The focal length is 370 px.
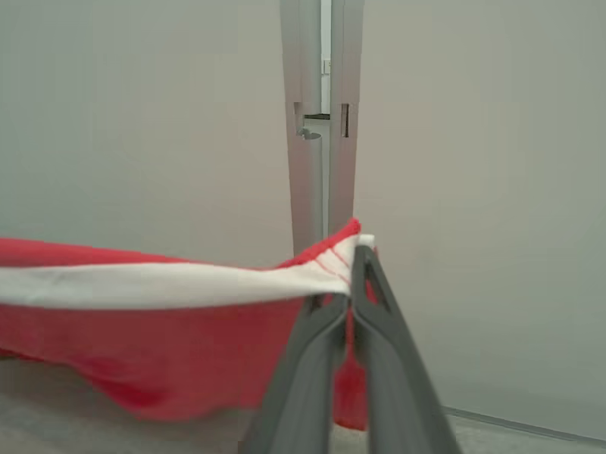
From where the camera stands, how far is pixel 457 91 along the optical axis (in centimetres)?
35.1

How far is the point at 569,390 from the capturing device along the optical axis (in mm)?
468

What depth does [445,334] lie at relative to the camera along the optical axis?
482mm

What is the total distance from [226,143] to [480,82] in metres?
0.28

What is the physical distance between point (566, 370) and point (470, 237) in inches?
9.28

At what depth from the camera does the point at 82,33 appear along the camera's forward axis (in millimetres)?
426

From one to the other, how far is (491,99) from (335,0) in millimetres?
175

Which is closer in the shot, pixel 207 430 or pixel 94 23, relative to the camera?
pixel 207 430

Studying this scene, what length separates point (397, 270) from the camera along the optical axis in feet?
1.51

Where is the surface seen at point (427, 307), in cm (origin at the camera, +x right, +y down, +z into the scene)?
(16.1, 10.4, 47.1)

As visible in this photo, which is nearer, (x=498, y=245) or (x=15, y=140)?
(x=498, y=245)

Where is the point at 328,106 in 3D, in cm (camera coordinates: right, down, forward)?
(2.7, -12.7, 39.2)

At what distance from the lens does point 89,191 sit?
1.731 ft

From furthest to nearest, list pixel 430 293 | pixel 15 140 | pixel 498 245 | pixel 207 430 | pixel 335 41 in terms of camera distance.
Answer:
pixel 15 140, pixel 430 293, pixel 498 245, pixel 335 41, pixel 207 430

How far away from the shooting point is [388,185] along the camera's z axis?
41.3cm

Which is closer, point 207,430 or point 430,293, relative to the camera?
point 207,430

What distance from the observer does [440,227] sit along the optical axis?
0.42 m

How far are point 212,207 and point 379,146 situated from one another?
22.4 cm

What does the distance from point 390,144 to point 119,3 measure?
31.9 centimetres

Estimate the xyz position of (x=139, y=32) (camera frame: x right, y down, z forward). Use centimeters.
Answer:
(-17.3, -20.8, 40.7)

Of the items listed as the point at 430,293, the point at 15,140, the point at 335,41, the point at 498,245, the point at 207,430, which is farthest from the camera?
the point at 15,140

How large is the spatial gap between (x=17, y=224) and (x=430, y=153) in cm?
61.3

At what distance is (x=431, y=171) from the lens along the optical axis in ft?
1.29
